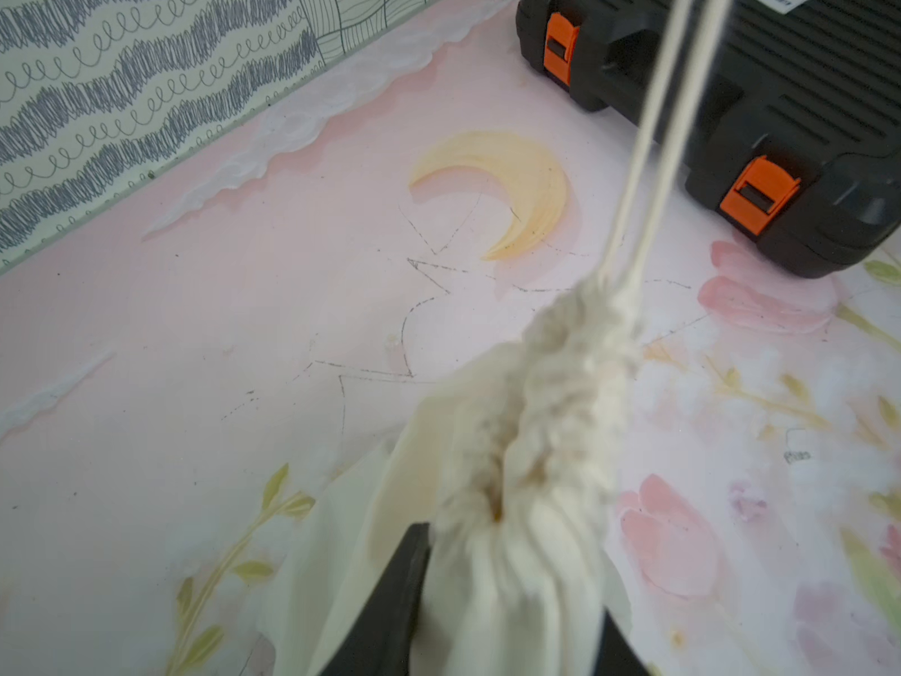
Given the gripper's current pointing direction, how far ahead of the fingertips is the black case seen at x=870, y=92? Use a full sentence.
Looking down the gripper's axis, the fingertips are behind the black case seen at x=870, y=92 by 25.7 centimetres.
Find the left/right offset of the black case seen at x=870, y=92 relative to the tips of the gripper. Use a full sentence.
Compared with the fingertips, the black case seen at x=870, y=92 sits off to the side by 28.4 centimetres to the right.
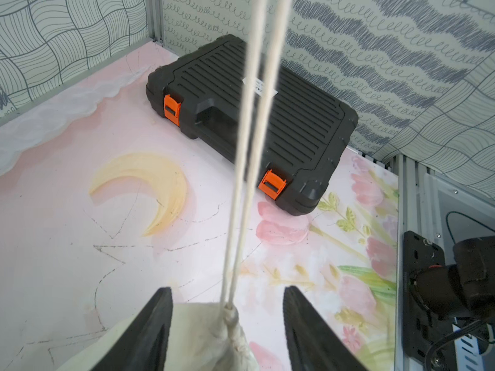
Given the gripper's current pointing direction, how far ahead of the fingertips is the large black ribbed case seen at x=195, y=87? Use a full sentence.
Looking down the gripper's axis, the fingertips are behind the large black ribbed case by 35.6 centimetres.
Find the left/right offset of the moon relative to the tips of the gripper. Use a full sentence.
Compared with the fingertips, the moon sits off to the side by 13.5 centimetres to the left.
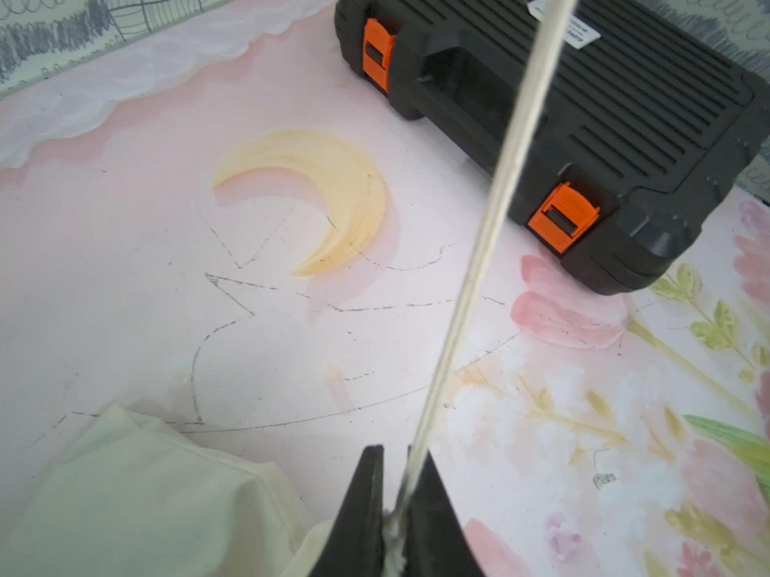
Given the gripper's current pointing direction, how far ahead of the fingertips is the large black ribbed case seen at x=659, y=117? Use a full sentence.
Looking down the gripper's axis, the fingertips are behind the large black ribbed case by 23.5 centimetres.
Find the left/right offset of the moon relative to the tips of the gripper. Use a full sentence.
Compared with the fingertips, the moon sits off to the side by 8.1 centimetres to the left.
